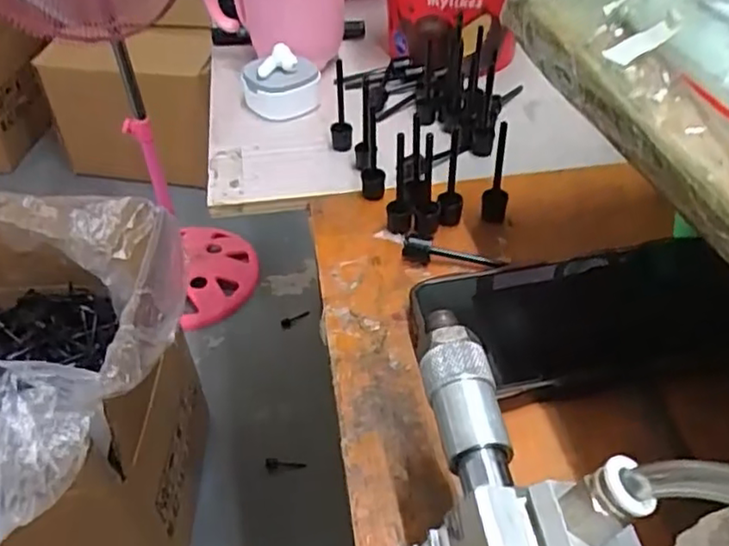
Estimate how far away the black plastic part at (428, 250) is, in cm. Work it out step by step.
Edge pixels: (404, 238), (503, 266)
Physical size ~ 5.7 cm
Size in pixels = sqrt((503 - 404)**2 + (266 - 238)**2) = 103 px
Focal length ~ 660 px
Distance = focal length * physical size / size in pixels = 660 * 5.7 / 103 = 36.5 cm
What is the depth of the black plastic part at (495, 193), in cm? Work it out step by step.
Edge pixels: (506, 122), (487, 223)
Physical size ~ 5.8 cm
Size in pixels = sqrt((506 - 487)**2 + (223 - 122)**2) = 103 px
Distance = focal length * physical size / size in pixels = 660 * 5.8 / 103 = 37.2 cm
